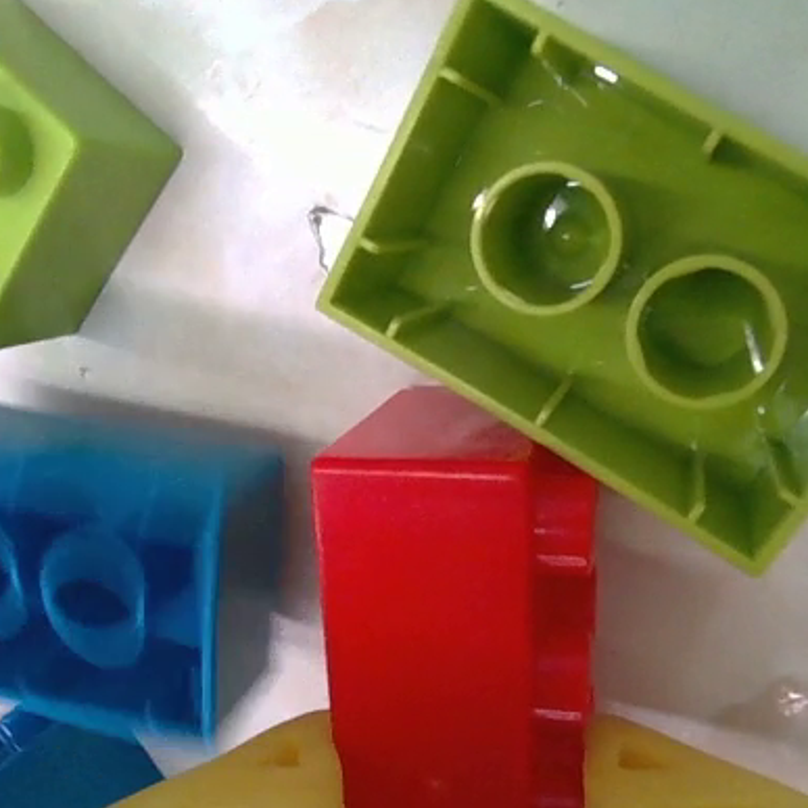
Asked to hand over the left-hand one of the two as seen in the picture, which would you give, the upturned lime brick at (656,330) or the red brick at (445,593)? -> the red brick
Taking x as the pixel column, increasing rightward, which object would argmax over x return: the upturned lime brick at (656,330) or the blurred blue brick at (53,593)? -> the upturned lime brick
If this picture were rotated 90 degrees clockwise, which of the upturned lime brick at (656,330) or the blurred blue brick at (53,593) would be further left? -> the blurred blue brick
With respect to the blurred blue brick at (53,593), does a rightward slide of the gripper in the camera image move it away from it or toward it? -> away from it
